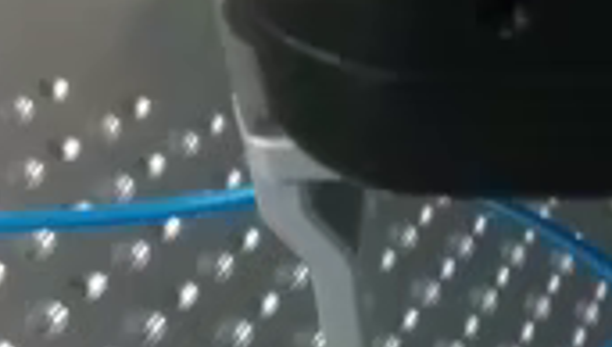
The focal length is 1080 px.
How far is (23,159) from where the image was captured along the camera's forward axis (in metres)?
0.253

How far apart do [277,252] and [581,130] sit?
7.33 inches

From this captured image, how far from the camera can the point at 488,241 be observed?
0.315 metres

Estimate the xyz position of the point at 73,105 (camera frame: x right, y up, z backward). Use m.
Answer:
(-0.054, 0.015, -0.273)

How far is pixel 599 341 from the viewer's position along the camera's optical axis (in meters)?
0.305

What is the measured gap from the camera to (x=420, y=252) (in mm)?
295

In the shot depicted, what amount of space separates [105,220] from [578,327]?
0.452 feet

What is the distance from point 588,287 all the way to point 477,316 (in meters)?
0.054

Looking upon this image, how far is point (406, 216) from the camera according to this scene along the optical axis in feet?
0.998

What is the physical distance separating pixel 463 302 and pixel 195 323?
8.2 cm

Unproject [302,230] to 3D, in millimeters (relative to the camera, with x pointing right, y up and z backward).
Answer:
(0, -7, -142)

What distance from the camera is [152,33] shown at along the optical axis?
1.015ft

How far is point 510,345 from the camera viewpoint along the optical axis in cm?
28.5

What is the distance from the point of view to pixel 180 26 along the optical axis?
1.044 ft

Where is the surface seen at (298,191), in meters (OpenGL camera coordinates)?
(-0.001, -0.002, -0.137)

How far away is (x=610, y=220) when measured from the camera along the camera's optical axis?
14.12 inches
